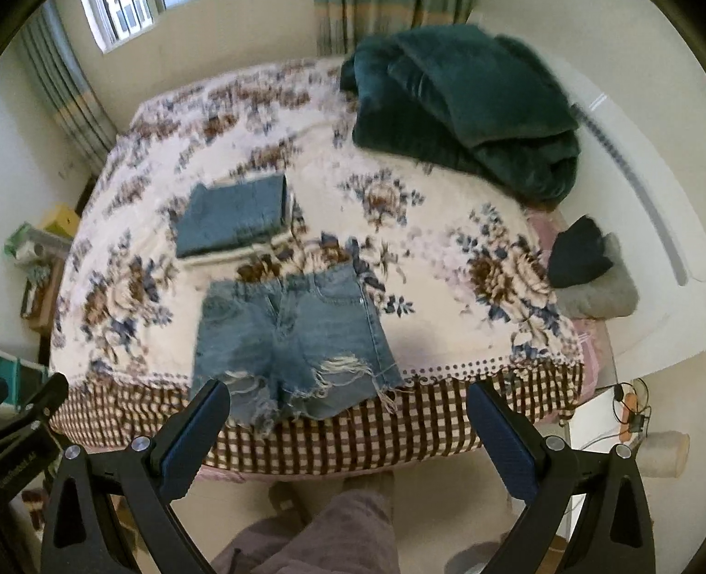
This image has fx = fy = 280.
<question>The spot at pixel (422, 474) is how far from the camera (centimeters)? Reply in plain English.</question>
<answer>The spot at pixel (422, 474) sits 86.2 centimeters from the camera.</answer>
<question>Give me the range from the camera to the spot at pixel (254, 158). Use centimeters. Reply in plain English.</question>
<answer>Seen from the camera, the spot at pixel (254, 158) lies at a depth of 80.1 centimeters.</answer>
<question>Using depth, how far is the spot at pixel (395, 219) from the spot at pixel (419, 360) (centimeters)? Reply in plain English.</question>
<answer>distance from the spot at pixel (395, 219) to the spot at pixel (419, 360) is roughly 36.3 centimeters</answer>
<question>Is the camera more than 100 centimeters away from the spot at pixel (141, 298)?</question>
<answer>no</answer>
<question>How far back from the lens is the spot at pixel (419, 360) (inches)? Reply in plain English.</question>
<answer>The spot at pixel (419, 360) has a depth from the camera of 22.3 inches.</answer>
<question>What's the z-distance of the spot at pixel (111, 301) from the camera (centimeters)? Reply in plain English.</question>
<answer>Along the camera's viewing axis, the spot at pixel (111, 301) is 58.8 centimeters out.</answer>
